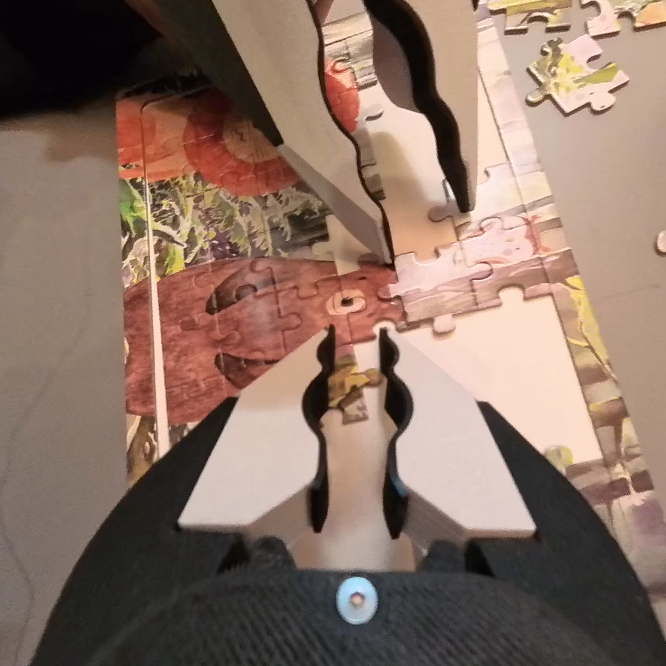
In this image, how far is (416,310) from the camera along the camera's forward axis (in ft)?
0.507

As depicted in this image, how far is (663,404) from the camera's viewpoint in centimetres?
12.2

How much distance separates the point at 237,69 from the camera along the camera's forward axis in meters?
0.116

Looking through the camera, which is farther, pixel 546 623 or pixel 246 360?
pixel 246 360

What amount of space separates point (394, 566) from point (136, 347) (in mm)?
159

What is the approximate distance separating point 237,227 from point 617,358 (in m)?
0.186

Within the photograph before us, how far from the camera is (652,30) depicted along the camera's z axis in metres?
0.168

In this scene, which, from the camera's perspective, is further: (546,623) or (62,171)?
(62,171)

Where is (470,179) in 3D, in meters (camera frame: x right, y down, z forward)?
(0.058, -0.063, 0.146)

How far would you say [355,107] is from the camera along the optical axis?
19.4 centimetres

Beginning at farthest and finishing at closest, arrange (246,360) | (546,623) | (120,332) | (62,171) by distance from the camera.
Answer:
(62,171)
(120,332)
(246,360)
(546,623)

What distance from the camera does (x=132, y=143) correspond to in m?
0.222

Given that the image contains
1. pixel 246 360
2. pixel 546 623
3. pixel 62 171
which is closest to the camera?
pixel 546 623

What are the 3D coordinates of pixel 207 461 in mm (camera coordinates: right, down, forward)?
(-27, 29, 76)

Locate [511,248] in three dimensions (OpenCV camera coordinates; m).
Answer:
(0.081, -0.037, 0.153)

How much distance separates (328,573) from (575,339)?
0.137 metres

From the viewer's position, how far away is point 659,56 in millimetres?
163

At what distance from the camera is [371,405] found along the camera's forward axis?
148mm

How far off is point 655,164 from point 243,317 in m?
0.200

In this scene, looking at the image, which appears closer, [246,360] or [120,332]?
[246,360]

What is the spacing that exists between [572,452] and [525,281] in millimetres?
74

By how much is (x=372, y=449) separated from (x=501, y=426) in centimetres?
7.2

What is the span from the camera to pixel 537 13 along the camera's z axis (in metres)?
0.184
